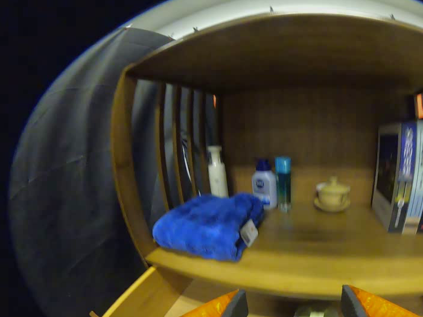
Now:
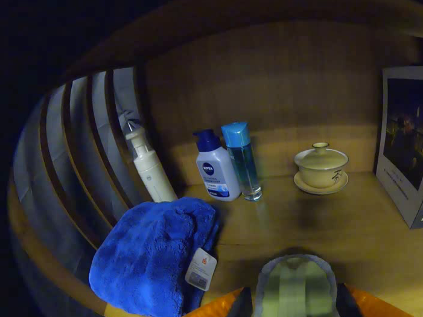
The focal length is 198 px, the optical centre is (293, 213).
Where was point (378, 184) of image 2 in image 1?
[372, 210]
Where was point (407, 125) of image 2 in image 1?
[387, 165]
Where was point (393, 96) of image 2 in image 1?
[381, 147]
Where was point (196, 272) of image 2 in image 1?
[246, 232]
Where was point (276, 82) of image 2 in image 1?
[311, 135]
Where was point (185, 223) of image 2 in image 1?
[247, 202]
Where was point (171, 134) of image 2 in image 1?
[234, 157]
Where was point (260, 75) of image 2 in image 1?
[301, 129]
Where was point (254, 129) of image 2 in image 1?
[293, 165]
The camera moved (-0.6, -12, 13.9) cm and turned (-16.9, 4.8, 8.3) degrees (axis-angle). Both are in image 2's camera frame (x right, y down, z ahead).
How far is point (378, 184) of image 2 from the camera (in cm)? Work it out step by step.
Same point in image 1: (372, 210)
Lens distortion: too large to triangulate
Depth by eye ≈ 34.3 cm
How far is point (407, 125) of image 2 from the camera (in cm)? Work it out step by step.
Same point in image 1: (387, 165)
Lens distortion: too large to triangulate
Depth by eye ≈ 20.8 cm
